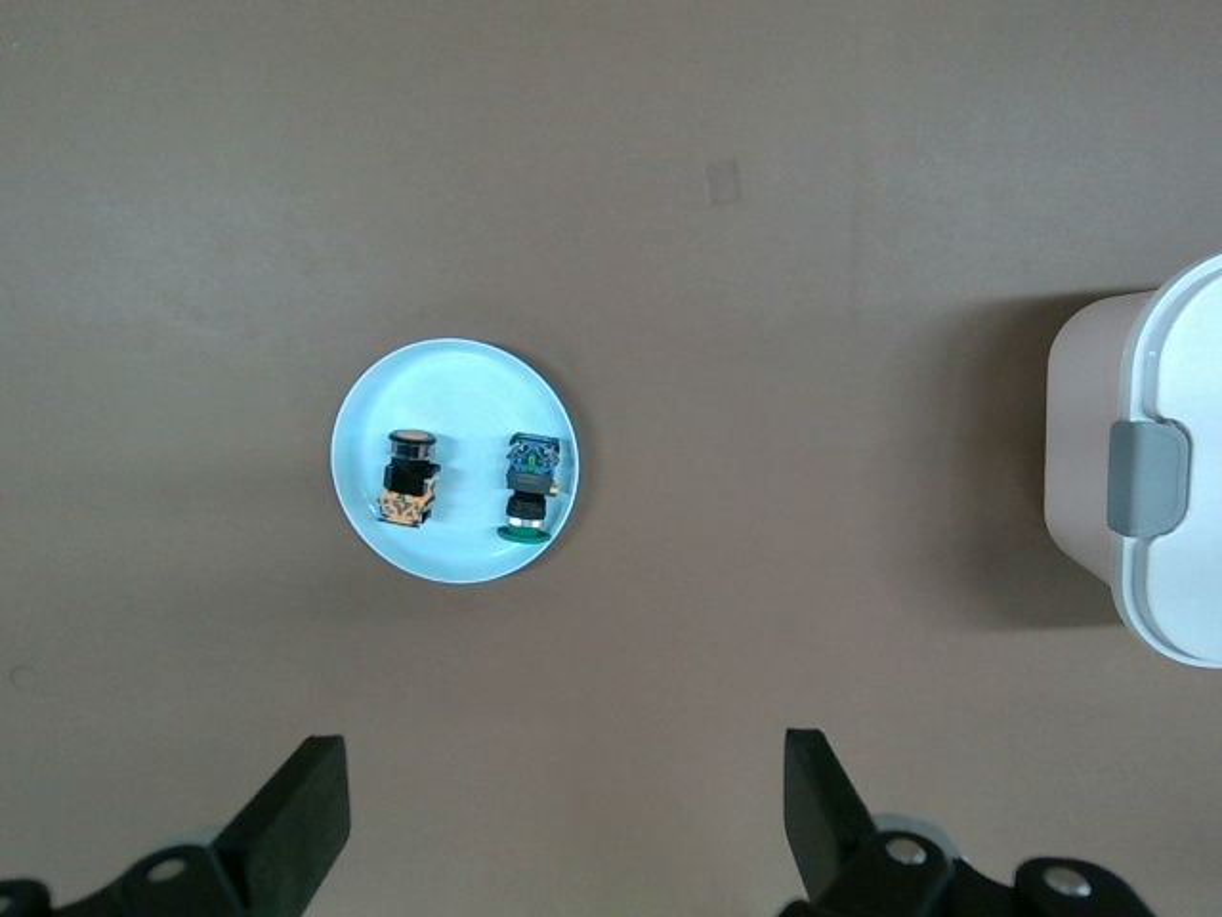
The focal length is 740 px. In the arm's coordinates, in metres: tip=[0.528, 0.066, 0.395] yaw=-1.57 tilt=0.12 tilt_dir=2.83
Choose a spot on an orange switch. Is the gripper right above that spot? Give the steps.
Orange switch: at (405, 480)
Going straight down, the gripper lands at: (623, 441)
Offset right in the picture ≈ -0.159 m
Offset up in the picture ≈ -0.022 m
Picture right, in the arm's axes = (cos(yaw), sin(yaw)) = (cos(-1.57), sin(-1.57)) = (0.001, -1.000)
Picture up, in the arm's axes = (-sin(yaw), cos(yaw)) = (1.000, 0.001)
Move = offset right × picture right + offset up × picture up = -0.159 × (0.001, -1.000) + (-0.022) × (1.000, 0.001) = (-0.022, 0.159) m
New position = tip + move = (0.528, 0.066) + (-0.022, 0.159) = (0.506, 0.225) m
Distance to move = √((-0.022)² + 0.159²) = 0.161 m
Lined up (within 0.02 m)? 0.161 ≥ 0.02, so no
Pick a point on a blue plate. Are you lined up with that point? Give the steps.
Blue plate: at (461, 383)
Going straight down, the gripper lands at: (623, 441)
Offset right in the picture ≈ -0.121 m
Offset up in the picture ≈ 0.046 m
Picture right, in the arm's axes = (cos(yaw), sin(yaw)) = (cos(-1.57), sin(-1.57)) = (0.001, -1.000)
Picture up, in the arm's axes = (-sin(yaw), cos(yaw)) = (1.000, 0.001)
Move = offset right × picture right + offset up × picture up = -0.121 × (0.001, -1.000) + 0.046 × (1.000, 0.001) = (0.046, 0.121) m
New position = tip + move = (0.528, 0.066) + (0.046, 0.121) = (0.574, 0.187) m
Distance to move = √(0.046² + 0.121²) = 0.129 m
Lined up (within 0.02 m)? 0.129 ≥ 0.02, so no
